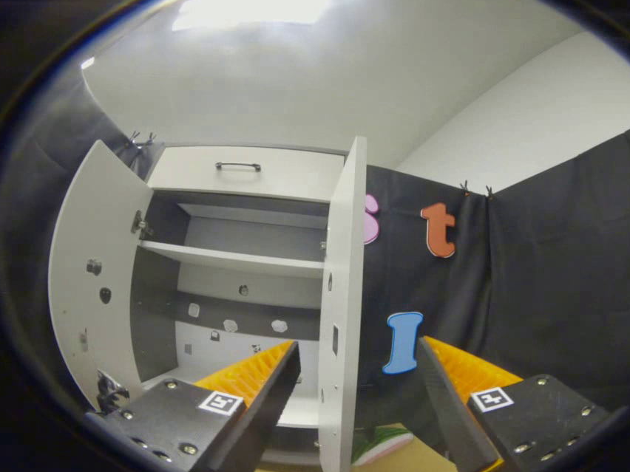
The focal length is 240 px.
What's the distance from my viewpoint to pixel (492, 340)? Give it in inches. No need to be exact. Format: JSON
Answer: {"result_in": 28}
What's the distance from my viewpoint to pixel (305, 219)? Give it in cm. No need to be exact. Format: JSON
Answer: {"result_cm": 68}
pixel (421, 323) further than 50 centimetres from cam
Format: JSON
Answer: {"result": true}
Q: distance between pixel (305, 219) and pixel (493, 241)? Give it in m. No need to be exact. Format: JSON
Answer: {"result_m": 0.87}
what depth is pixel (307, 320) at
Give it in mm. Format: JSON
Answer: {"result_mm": 738}
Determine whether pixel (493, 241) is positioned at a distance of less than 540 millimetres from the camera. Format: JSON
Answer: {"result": false}
